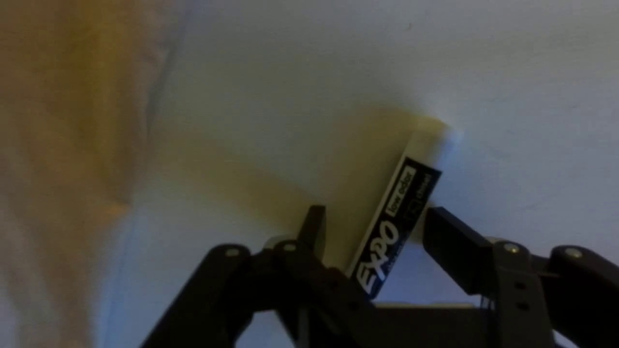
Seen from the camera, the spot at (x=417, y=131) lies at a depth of 0.151 m.
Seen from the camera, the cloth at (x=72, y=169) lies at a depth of 0.161 m.
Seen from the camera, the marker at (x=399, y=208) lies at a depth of 0.151 m.
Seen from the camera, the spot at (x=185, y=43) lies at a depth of 0.147 m.
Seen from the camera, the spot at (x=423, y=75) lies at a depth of 0.151 m.
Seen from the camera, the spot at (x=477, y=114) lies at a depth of 0.155 m.
